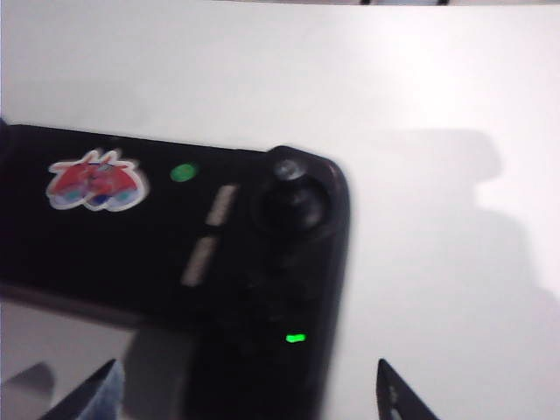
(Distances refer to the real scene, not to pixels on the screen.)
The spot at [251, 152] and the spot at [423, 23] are 17cm apart.
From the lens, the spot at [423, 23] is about 26cm away.
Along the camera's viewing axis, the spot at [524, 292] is 15cm out.
